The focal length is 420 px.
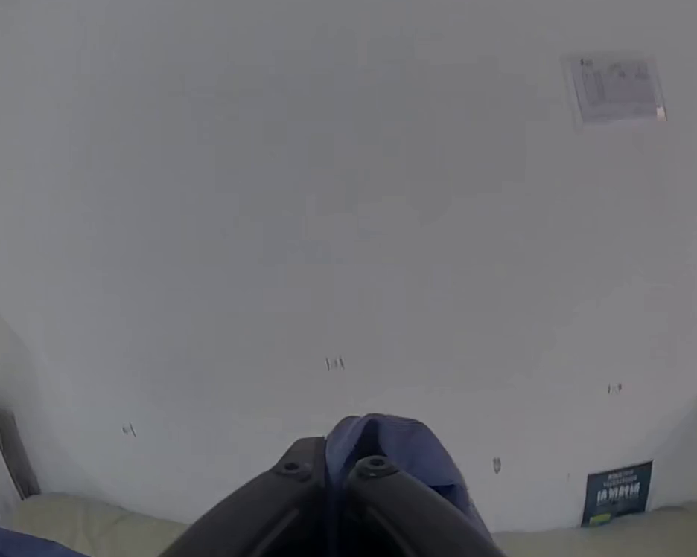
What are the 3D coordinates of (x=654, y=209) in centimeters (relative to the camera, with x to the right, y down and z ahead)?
(63.5, -13.7, 72.3)

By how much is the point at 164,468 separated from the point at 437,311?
852 mm

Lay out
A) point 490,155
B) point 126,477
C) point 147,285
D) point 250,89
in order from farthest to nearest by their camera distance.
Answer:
point 126,477, point 147,285, point 250,89, point 490,155

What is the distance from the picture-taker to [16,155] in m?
1.03

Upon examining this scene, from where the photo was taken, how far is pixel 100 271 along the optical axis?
3.278 feet

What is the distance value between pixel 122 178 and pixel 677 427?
58.59 inches

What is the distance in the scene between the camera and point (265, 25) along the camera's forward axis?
0.83 metres

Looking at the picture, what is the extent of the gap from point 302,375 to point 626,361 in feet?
2.34

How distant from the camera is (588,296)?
77.8 centimetres

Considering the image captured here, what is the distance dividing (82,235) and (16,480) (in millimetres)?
1074

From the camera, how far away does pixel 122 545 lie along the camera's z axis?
0.88 meters

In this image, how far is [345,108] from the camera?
2.697 feet

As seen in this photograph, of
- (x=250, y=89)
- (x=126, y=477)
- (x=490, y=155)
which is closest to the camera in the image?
(x=490, y=155)

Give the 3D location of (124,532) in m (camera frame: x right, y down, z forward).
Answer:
(-0.614, 0.716, 0.933)

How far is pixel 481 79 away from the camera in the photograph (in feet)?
2.50

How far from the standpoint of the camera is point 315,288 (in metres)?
0.88

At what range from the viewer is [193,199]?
914 millimetres

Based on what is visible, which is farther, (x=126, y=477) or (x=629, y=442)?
(x=126, y=477)

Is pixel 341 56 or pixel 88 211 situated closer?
pixel 341 56

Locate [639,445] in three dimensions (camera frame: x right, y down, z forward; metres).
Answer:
(0.679, 0.394, 0.790)

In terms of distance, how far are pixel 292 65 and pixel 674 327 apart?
39.79 inches

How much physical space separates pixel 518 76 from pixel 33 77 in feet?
4.52
